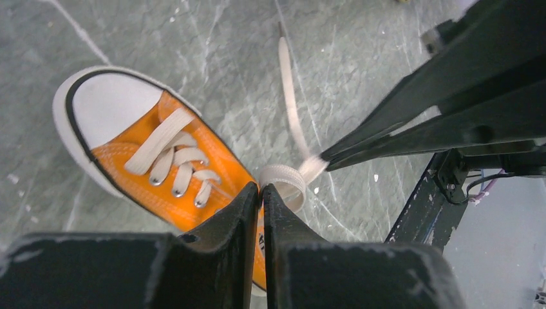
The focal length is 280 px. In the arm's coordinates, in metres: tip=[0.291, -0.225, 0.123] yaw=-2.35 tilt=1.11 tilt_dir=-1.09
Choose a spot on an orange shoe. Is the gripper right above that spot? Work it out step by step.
Orange shoe: pixel (139, 140)
Where the gripper would land: (219, 189)
Gap right in the image ~ -0.055 m
Gap up in the image ~ 0.031 m
Image right, in the arm's axes = (cos(yaw), sin(yaw)) = (cos(-2.35), sin(-2.35)) = (-0.703, -0.711)
Image up, in the arm's axes = (-sin(yaw), cos(yaw)) = (0.711, -0.703)
Move = gap right * image right + gap up * image up = -0.055 * (-0.703, -0.711) + 0.031 * (0.711, -0.703) = (0.061, 0.017) m
Target = tip + move = (0.291, -0.225) + (0.061, 0.017) = (0.352, -0.208) m
Length of the move = sqrt(0.061**2 + 0.017**2) = 0.063 m
Lined up (within 0.02 m)? 0.063 >= 0.02, so no
